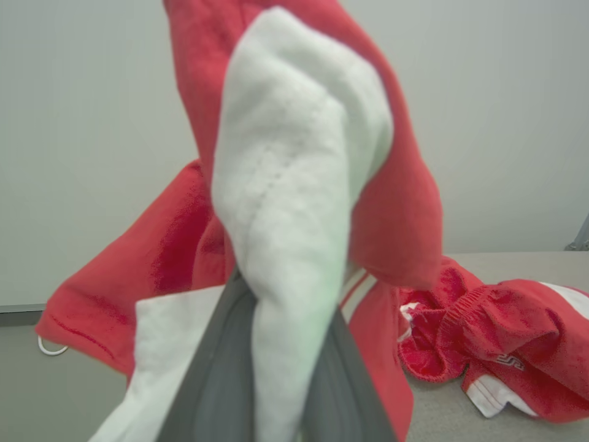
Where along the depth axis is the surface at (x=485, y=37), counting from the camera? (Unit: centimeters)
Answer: 67.8 cm
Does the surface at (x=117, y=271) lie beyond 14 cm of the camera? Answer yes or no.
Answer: no
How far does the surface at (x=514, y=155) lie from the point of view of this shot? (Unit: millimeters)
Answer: 843 mm
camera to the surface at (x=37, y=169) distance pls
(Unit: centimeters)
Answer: 55.8 cm
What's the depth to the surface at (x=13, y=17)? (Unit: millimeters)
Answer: 453 mm
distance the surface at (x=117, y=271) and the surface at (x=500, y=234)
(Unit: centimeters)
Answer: 112.2 cm
